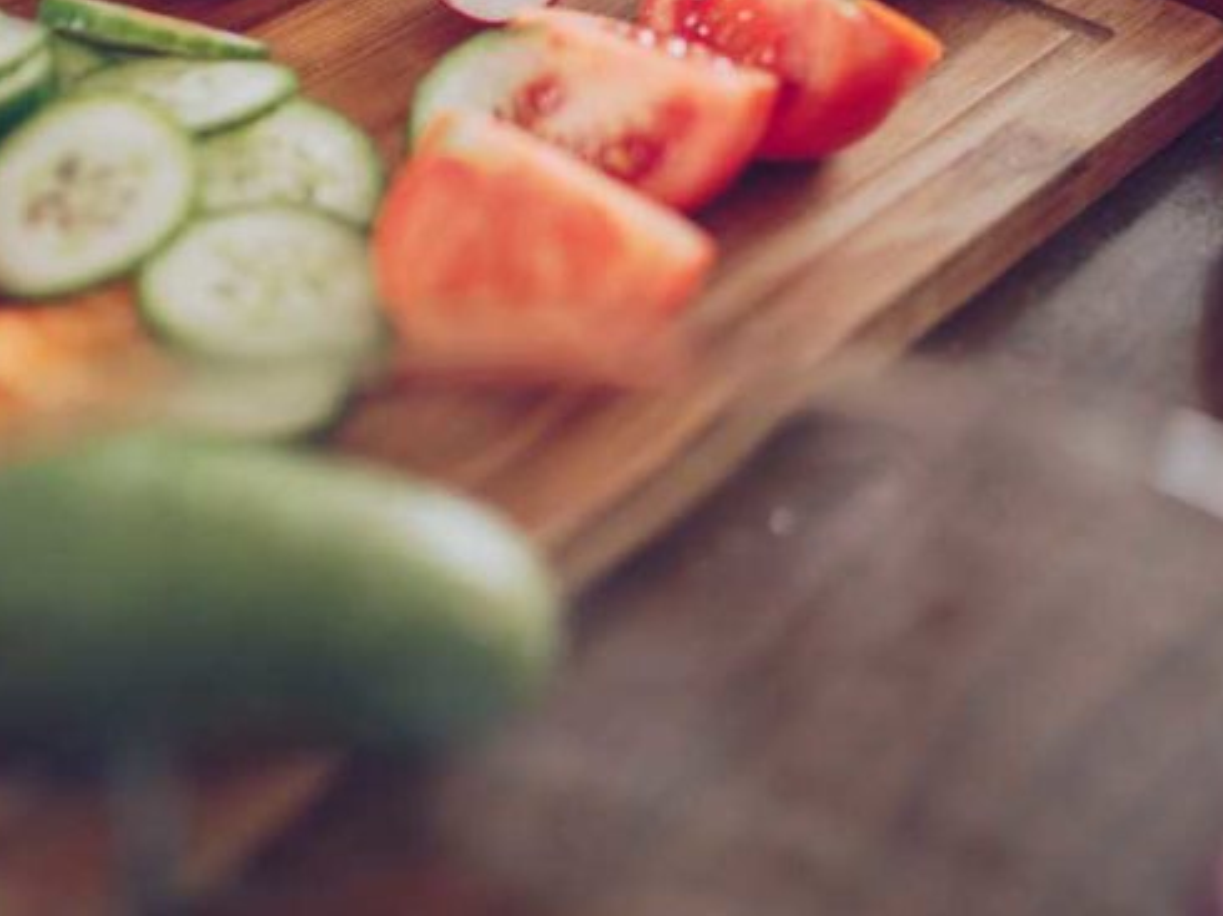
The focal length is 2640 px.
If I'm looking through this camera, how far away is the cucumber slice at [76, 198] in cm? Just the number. 45.6
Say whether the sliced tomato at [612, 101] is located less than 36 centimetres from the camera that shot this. No
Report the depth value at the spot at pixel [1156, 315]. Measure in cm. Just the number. 48.7
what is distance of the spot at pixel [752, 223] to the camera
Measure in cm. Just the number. 49.0
